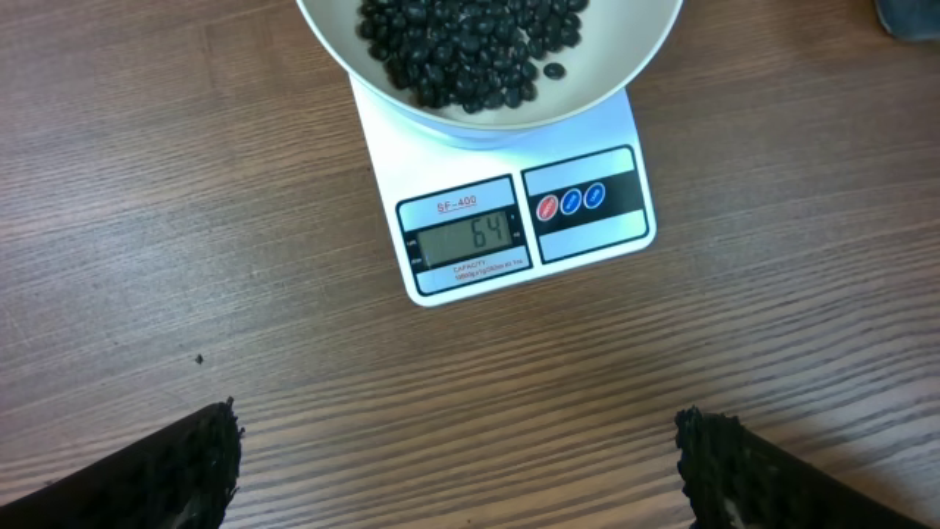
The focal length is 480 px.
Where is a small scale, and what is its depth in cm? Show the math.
Position in the image: (514, 212)
Endpoints: (382, 196), (636, 129)
Size in pixels = √((636 - 382)² + (196 - 129)²) = 263 px
True size ≈ 15.1 cm
Depth = focal length · true size / size in pixels = 480 · 15.1 / 263 = 27.6 cm
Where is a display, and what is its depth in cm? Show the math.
Position in the image: (456, 241)
Endpoints: (422, 250), (507, 227)
Size in pixels = √((507 - 422)² + (250 - 227)²) = 88 px
True size ≈ 5.0 cm
Depth = focal length · true size / size in pixels = 480 · 5.0 / 88 = 27.3 cm
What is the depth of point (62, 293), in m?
0.269
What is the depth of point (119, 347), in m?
0.272
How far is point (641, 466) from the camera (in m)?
0.297
